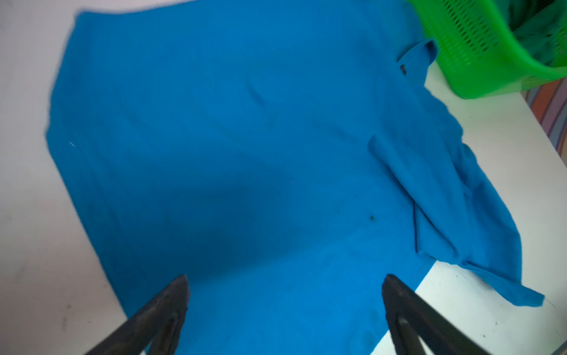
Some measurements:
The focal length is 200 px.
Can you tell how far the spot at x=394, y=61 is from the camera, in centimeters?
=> About 31.7 cm from the camera.
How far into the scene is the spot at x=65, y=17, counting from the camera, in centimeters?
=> Roughly 23.1 cm.
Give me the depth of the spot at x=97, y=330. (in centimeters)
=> About 15.9 cm.
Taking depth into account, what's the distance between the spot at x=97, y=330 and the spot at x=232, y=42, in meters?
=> Best guess: 0.310 m.
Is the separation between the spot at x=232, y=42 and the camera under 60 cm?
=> yes
